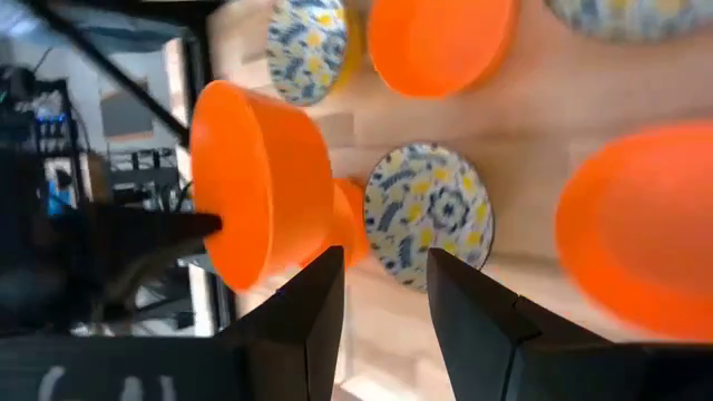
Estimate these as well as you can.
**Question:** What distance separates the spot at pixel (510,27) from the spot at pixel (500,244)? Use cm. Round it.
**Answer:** 17 cm

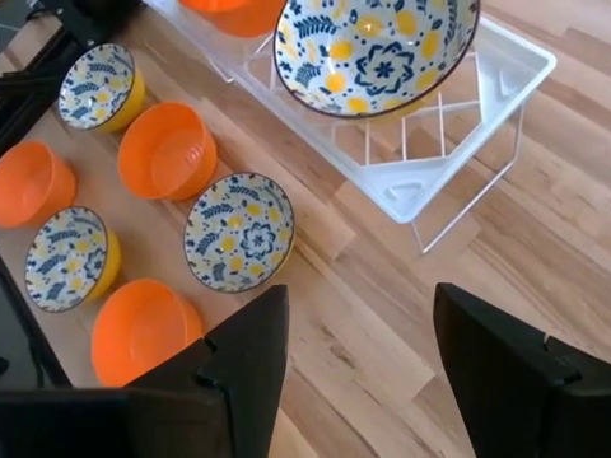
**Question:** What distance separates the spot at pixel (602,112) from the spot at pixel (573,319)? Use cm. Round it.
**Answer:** 19 cm

